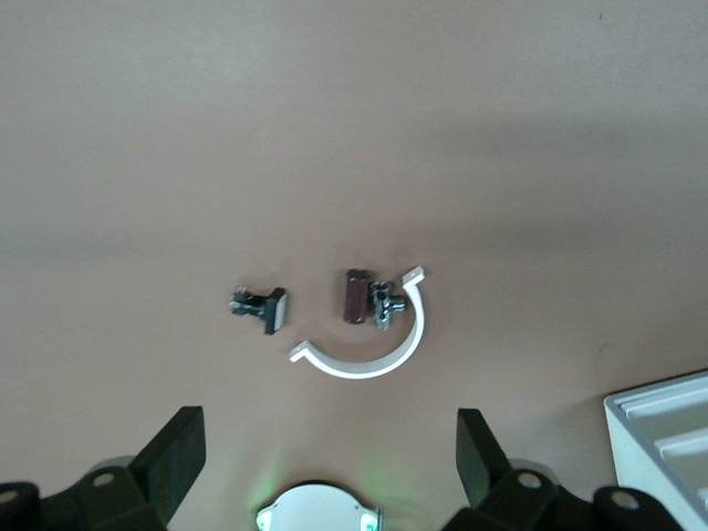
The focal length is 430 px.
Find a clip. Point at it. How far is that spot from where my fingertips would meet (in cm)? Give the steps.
Where the fingertips would meet: pixel (330, 432), depth ≈ 16.4 cm
Clip: pixel (263, 306), depth ≈ 51.4 cm
Ahead = object depth − fingertip depth = 51.4 − 16.4 = 35.0 cm
Right of the fingertips ≈ -10.2 cm
Down from the fingertips ≈ -1.8 cm
Straight-line distance = √(ahead² + right² + down²) = √(35.0² + (-10.2)² + (-1.8)²) = 36.5 cm
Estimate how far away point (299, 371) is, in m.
0.573
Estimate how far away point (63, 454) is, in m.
0.635
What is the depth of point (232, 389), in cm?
58.6
